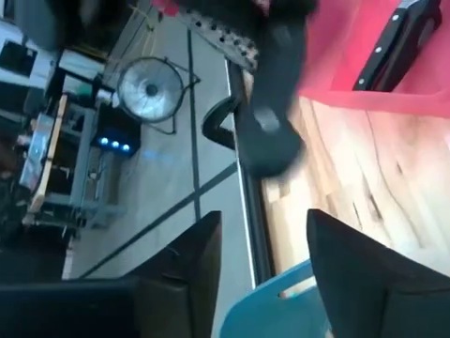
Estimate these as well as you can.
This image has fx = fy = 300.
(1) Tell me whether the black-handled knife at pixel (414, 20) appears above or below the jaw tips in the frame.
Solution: Above.
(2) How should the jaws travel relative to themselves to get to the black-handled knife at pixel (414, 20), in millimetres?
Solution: 154 mm to the right, then 93 mm up, then 221 mm forward.
